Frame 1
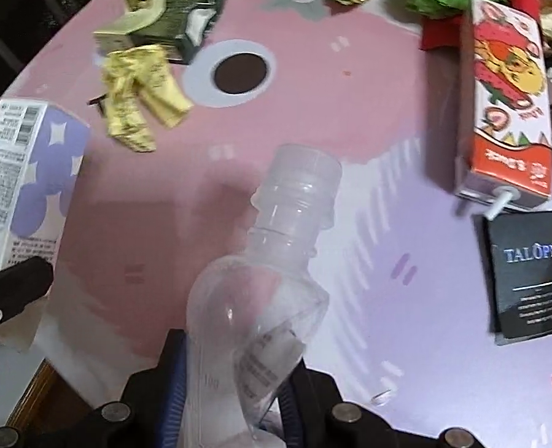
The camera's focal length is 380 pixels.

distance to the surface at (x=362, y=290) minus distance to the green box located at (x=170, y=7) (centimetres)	-7.4
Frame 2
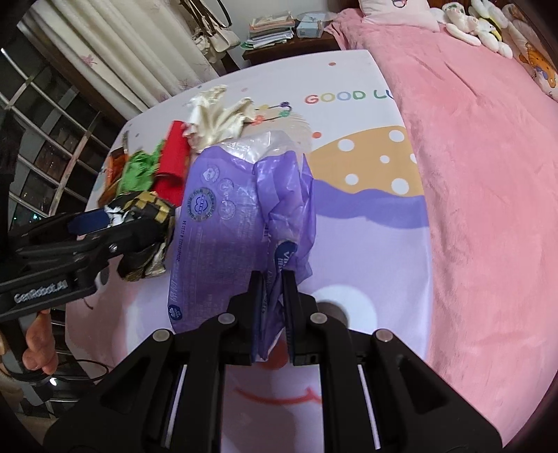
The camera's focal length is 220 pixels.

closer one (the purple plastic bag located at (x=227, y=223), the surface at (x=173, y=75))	purple plastic bag located at (x=227, y=223)
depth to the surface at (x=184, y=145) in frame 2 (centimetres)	23.6
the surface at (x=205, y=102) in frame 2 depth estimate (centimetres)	22.0
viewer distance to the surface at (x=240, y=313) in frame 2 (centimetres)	8.2
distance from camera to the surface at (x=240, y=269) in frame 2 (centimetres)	12.0
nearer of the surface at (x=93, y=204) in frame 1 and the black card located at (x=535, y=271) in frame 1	black card located at (x=535, y=271) in frame 1
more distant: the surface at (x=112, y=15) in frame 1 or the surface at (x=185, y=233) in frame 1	surface at (x=112, y=15) in frame 1
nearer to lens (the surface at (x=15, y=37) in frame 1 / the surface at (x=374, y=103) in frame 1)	surface at (x=374, y=103) in frame 1
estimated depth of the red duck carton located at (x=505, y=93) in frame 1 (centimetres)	18.2
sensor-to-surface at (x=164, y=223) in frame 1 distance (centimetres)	22.3
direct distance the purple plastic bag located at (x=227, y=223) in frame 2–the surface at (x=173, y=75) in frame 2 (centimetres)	83.4
